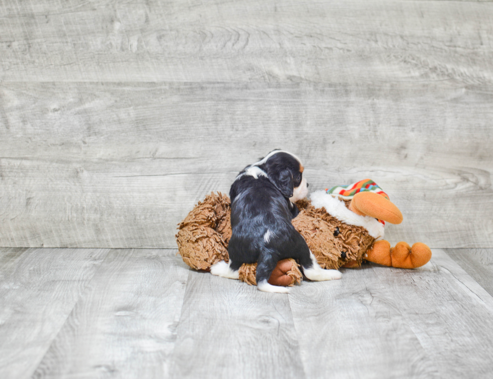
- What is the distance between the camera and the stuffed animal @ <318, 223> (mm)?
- about 971 millimetres
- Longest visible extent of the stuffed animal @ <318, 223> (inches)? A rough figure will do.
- about 15 inches
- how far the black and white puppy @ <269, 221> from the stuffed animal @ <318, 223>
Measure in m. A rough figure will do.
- about 0.10 metres
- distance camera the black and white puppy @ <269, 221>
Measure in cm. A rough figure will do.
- about 91 centimetres
